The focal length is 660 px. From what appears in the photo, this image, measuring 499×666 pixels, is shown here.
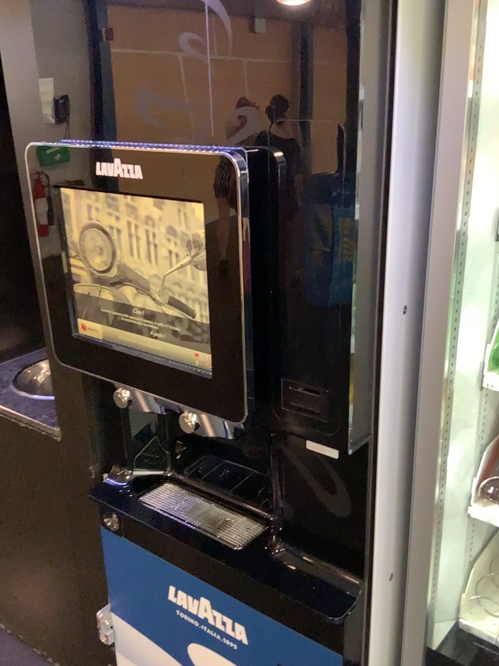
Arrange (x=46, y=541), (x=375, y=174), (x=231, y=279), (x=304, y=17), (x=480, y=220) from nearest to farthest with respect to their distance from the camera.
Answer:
1. (x=304, y=17)
2. (x=375, y=174)
3. (x=231, y=279)
4. (x=480, y=220)
5. (x=46, y=541)

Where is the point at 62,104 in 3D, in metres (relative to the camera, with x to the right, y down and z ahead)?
(-0.33, -0.40, 1.16)

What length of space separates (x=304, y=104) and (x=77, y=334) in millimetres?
626

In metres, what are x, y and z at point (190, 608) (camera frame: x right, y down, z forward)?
(-0.12, 0.57, 1.36)

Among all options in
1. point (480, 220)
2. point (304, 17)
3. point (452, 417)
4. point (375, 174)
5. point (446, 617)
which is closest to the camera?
point (304, 17)

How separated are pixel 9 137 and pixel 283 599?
4.50 ft

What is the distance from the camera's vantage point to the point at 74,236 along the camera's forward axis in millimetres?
1181

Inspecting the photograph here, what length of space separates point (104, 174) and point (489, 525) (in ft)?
3.26

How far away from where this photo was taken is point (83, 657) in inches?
73.1

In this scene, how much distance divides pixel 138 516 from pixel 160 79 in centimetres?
90

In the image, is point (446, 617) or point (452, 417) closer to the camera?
point (452, 417)

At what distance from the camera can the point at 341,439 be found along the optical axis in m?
1.01

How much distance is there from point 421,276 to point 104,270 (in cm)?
54

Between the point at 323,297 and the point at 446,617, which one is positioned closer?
the point at 323,297

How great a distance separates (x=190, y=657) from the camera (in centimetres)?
141

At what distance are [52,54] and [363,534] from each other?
98 cm

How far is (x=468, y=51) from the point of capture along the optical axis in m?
0.86

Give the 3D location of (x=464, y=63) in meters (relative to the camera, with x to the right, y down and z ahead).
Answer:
(0.29, -0.36, 0.86)

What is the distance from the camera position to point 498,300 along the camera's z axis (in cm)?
118

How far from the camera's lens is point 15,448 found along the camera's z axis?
1713mm

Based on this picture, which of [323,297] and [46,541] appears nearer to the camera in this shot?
[323,297]

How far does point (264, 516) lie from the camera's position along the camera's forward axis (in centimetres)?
127

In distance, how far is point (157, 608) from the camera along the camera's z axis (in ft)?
4.72
